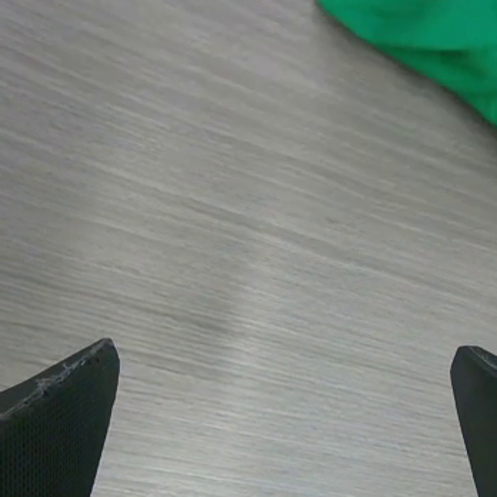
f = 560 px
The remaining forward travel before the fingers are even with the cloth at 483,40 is 9.0 inches.
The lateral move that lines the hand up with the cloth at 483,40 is 4.3 inches right.
